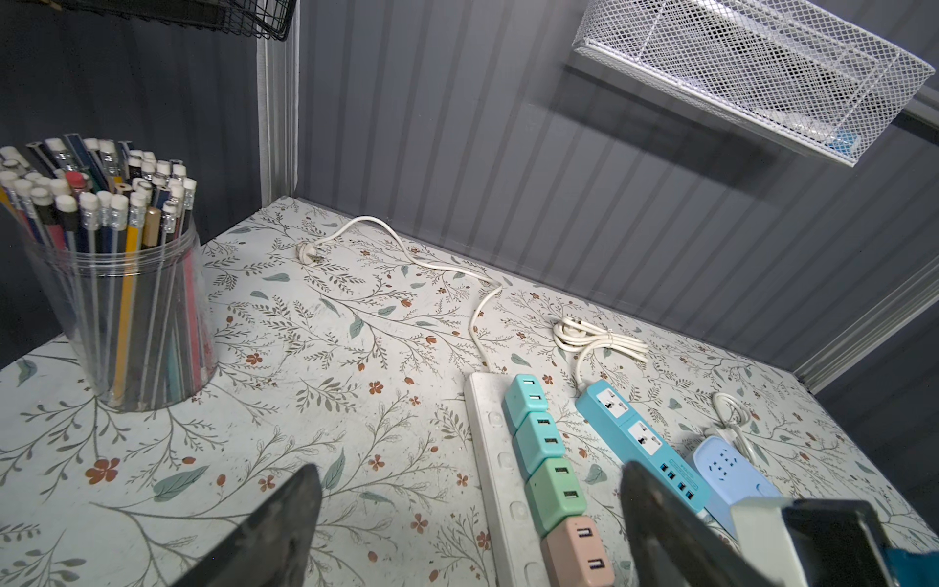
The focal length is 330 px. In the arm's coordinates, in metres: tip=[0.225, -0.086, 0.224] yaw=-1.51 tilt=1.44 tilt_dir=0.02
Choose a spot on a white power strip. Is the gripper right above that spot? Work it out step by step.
White power strip: at (516, 543)
Where the gripper would land: below the image
Error right in the image ~ 0.101 m
Error up in the image ~ 0.064 m
Image right, in the arm's axes = (cos(yaw), sin(yaw)) = (cos(-1.51), sin(-1.51)) = (0.061, -0.998)
Image up, in the arm's axes = (-sin(yaw), cos(yaw)) = (0.998, 0.061)
Move = error right * image right + error up * image up = 0.101 * (0.061, -0.998) + 0.064 * (0.998, 0.061) = (0.070, -0.097) m
Goal = tip + move = (0.225, -0.086) + (0.070, -0.097) = (0.295, -0.183) m
Length of the move = sqrt(0.070**2 + (-0.097)**2) = 0.120 m
Lined up (within 0.02 m)? 0.120 >= 0.02, so no
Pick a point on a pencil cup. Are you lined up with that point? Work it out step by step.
Pencil cup: at (128, 300)
Where the gripper would land: below the image
Error right in the image ~ -0.211 m
Error up in the image ~ 0.138 m
Image right, in the arm's axes = (cos(yaw), sin(yaw)) = (cos(-1.51), sin(-1.51)) = (0.061, -0.998)
Image up, in the arm's axes = (-sin(yaw), cos(yaw)) = (0.998, 0.061)
Move = error right * image right + error up * image up = -0.211 * (0.061, -0.998) + 0.138 * (0.998, 0.061) = (0.125, 0.219) m
Goal = tip + move = (0.225, -0.086) + (0.125, 0.219) = (0.350, 0.133) m
Length of the move = sqrt(0.125**2 + 0.219**2) = 0.252 m
Lined up (within 0.02 m)? 0.252 >= 0.02, so no
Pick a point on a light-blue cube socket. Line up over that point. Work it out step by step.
Light-blue cube socket: at (536, 443)
Where the gripper would land: below the image
Error right in the image ~ 0.110 m
Error up in the image ~ 0.122 m
Image right, in the arm's axes = (cos(yaw), sin(yaw)) = (cos(-1.51), sin(-1.51)) = (0.061, -0.998)
Image up, in the arm's axes = (-sin(yaw), cos(yaw)) = (0.998, 0.061)
Move = error right * image right + error up * image up = 0.110 * (0.061, -0.998) + 0.122 * (0.998, 0.061) = (0.128, -0.102) m
Goal = tip + move = (0.225, -0.086) + (0.128, -0.102) = (0.353, -0.188) m
Length of the move = sqrt(0.128**2 + (-0.102)**2) = 0.164 m
Lined up already (within 0.02 m)? 0.164 >= 0.02, so no
